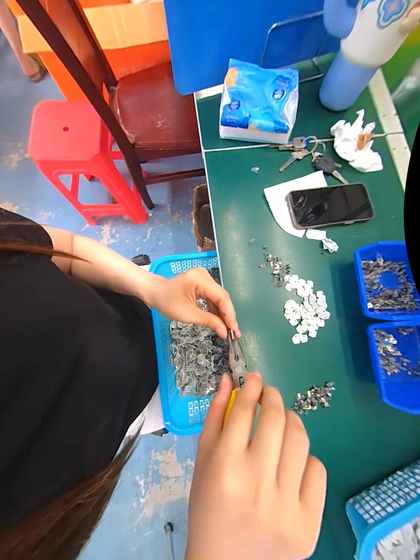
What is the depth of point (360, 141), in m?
0.341
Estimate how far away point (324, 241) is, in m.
0.342
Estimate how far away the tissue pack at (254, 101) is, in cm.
34.7
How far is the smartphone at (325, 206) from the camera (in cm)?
35.4
